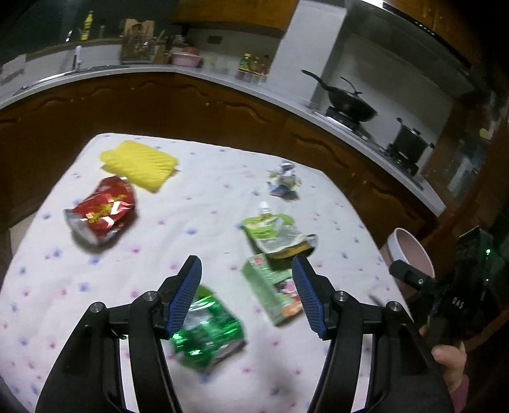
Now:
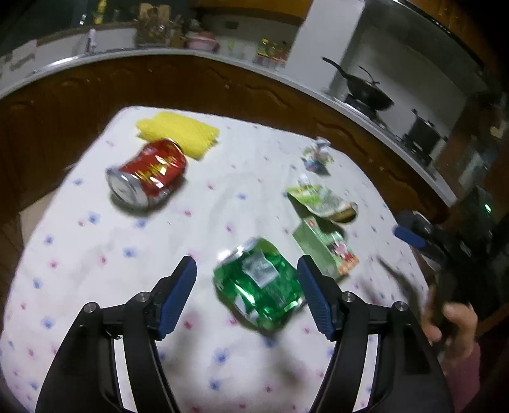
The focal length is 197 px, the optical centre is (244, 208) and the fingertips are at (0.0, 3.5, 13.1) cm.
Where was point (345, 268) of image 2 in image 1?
[293, 309]
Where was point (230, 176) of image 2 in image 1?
[183, 209]
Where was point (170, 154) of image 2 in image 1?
[121, 192]
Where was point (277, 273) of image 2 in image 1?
[208, 316]
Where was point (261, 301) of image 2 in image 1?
[187, 344]
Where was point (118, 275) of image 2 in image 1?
[75, 307]
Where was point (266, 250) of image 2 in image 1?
[199, 293]
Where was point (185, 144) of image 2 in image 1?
[141, 177]
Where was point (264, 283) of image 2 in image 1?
[192, 326]
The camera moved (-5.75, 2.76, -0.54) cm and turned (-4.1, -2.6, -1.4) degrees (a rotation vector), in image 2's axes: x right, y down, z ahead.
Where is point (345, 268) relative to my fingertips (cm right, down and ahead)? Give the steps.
Same point in image 1: (293, 309)
Lens distortion: too large to triangulate
Estimated depth ≈ 20.1 cm
Right of the camera ≈ 11.7 cm
Down from the camera ≈ 6.9 cm
Offset = (right, down, depth) − fingertips = (11.7, 6.9, 20.1) − (0.0, 3.5, 13.1) = (11.7, 3.4, 7.0) cm
Between the fingers? no
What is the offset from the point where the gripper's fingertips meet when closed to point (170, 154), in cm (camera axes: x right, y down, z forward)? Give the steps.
Same point in image 1: (121, 192)
Lens distortion: too large to triangulate
Estimated depth ≈ 23.1 cm
Right of the camera ≈ -9.4 cm
Down from the camera ≈ -7.0 cm
Offset = (right, down, depth) − fingertips = (-9.4, -7.0, 23.1) − (0.0, 3.5, 13.1) = (-9.4, -10.5, 10.0) cm
Between the fingers? no
